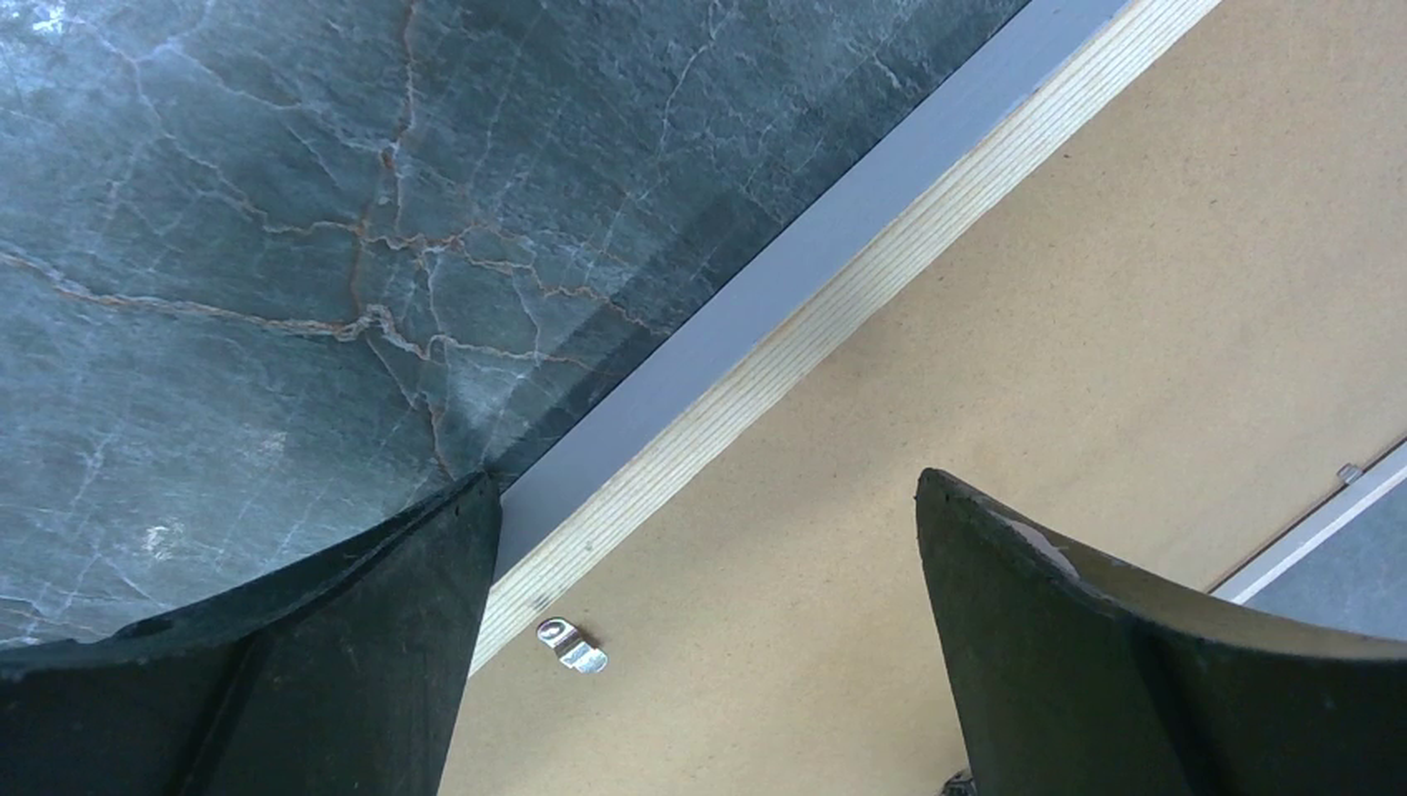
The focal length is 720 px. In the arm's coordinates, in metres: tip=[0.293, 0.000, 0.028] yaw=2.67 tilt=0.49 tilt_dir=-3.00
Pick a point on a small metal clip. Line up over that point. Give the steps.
Small metal clip: pixel (559, 634)
Spot straight below the gripper: (694, 472)
Error right in the image ≈ -0.034 m
Error up in the image ≈ -0.045 m
Image right, in the arm's axes = (cos(yaw), sin(yaw)) = (cos(2.67), sin(2.67)) = (-0.891, 0.454)
Image up, in the arm's axes = (-sin(yaw), cos(yaw)) = (-0.454, -0.891)
Move = error right · image right + error up · image up = -0.034 · (-0.891, 0.454) + (-0.045) · (-0.454, -0.891) = (0.051, 0.025) m
New position = tip + move = (0.293, 0.000) + (0.051, 0.025) = (0.344, 0.025) m
Length of the move = √(0.051² + 0.025²) = 0.057 m
Lined up before moving (within 0.02 m)? 0.057 ≥ 0.02, so no
